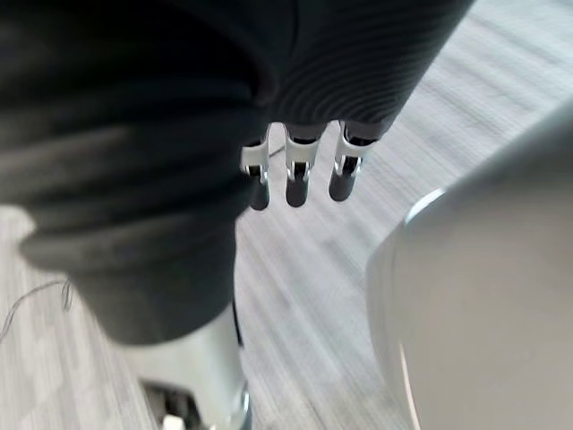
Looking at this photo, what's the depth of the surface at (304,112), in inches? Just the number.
3.2
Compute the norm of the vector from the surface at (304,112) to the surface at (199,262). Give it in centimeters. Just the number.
5.3
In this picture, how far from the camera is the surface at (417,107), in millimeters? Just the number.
631
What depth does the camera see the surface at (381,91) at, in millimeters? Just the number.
77
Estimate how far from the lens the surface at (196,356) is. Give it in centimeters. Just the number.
6.7
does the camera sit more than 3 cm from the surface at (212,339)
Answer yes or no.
yes
